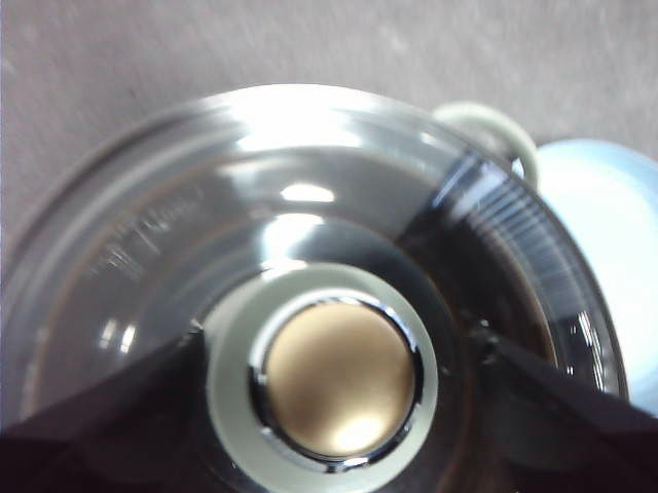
Depth estimate for pixel 479,157, please. Use inches. -> Estimated at 8.1in.
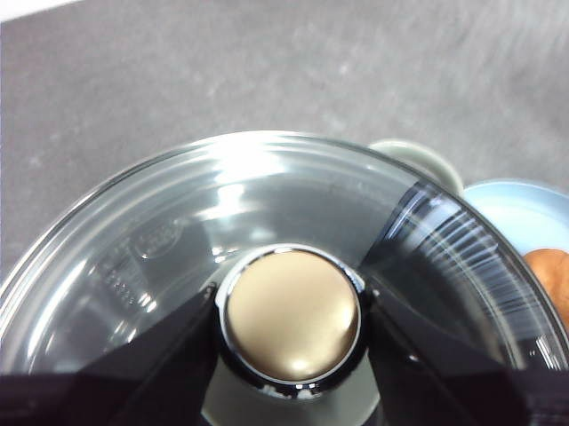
Depth estimate for pixel 454,153, please. Use inches. -> Estimated at 16.4in.
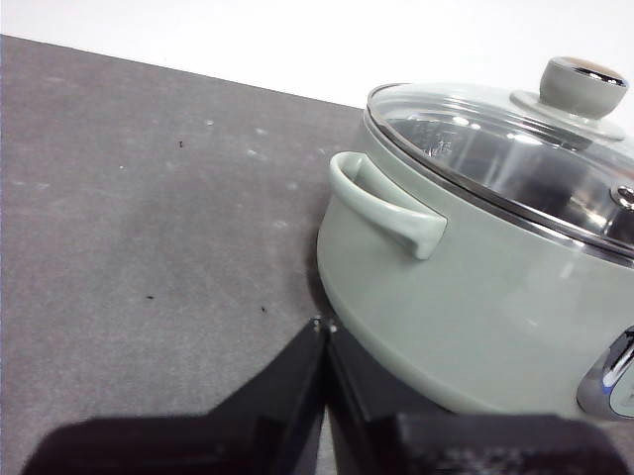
Depth estimate for pixel 501,205, please. Use inches. -> Estimated at 8.0in.
